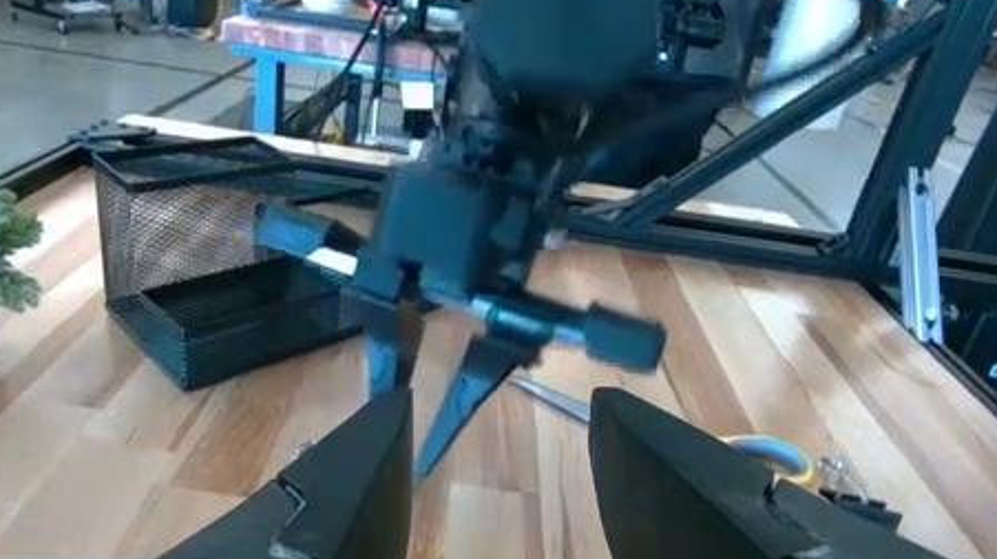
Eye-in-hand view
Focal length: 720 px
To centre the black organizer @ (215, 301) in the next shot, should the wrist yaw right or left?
left
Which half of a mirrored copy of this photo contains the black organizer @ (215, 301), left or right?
right
